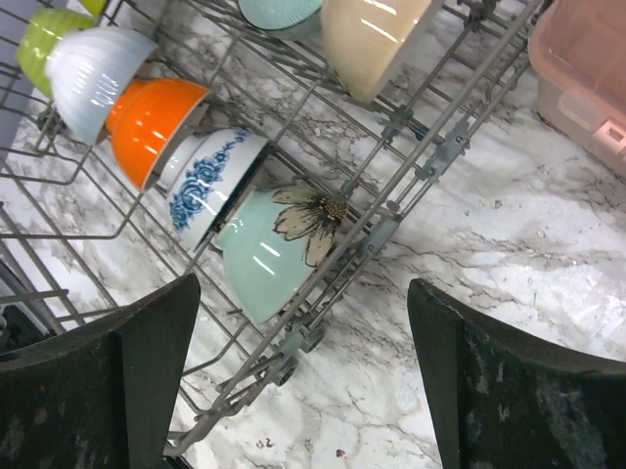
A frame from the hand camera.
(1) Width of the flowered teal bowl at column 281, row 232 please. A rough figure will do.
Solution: about 10 centimetres
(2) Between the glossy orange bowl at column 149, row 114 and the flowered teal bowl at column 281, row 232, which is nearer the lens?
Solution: the flowered teal bowl
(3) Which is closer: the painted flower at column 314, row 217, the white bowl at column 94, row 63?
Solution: the painted flower
